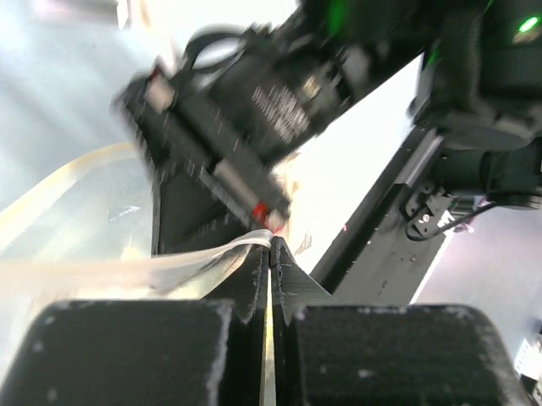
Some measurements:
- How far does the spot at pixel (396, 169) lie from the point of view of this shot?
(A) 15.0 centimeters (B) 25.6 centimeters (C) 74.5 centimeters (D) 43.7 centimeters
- (D)
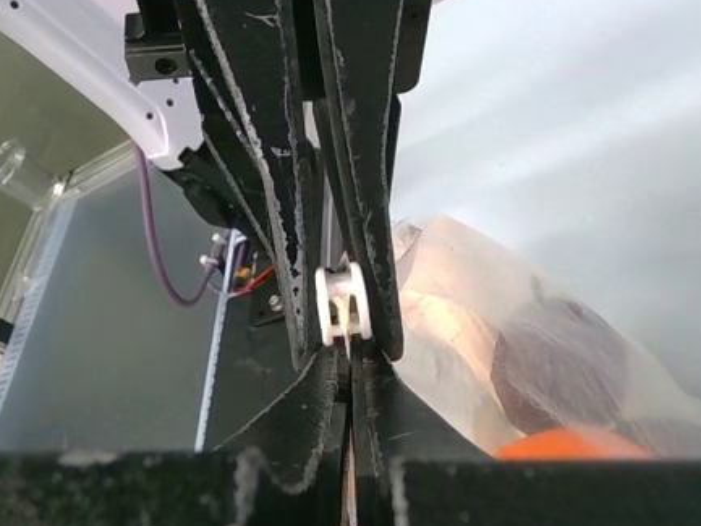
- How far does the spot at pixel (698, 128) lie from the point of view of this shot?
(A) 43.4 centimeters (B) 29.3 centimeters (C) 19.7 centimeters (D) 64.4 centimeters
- (A)
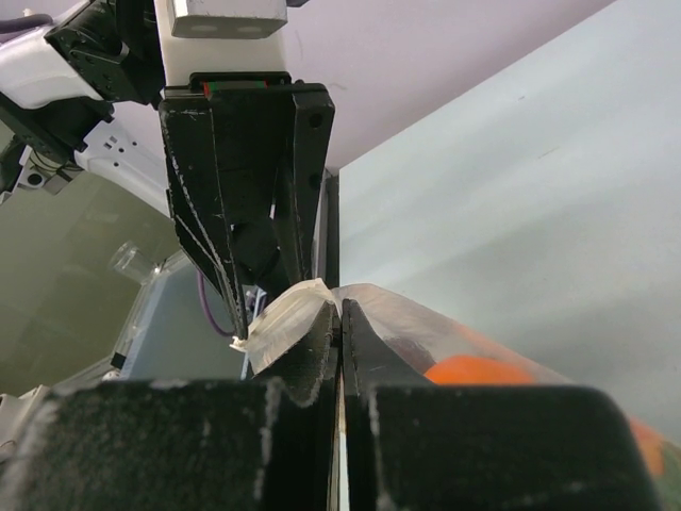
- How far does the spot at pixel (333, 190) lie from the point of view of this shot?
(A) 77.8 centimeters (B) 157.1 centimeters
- (A)
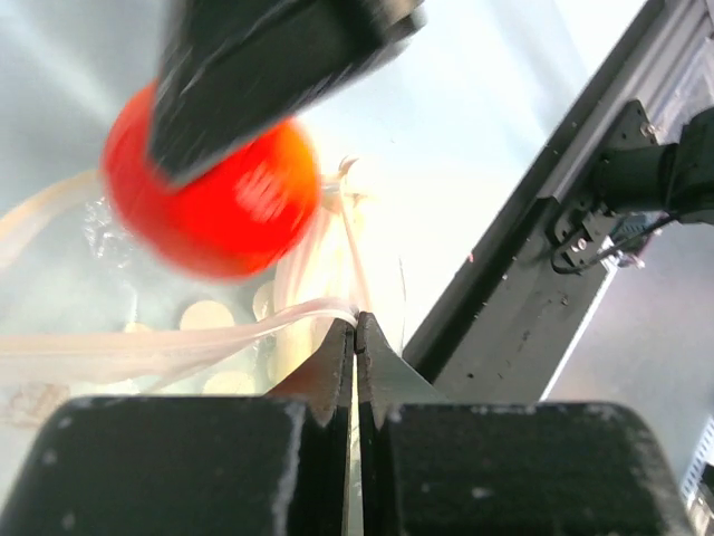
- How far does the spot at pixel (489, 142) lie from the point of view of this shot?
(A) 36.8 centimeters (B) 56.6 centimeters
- (A)
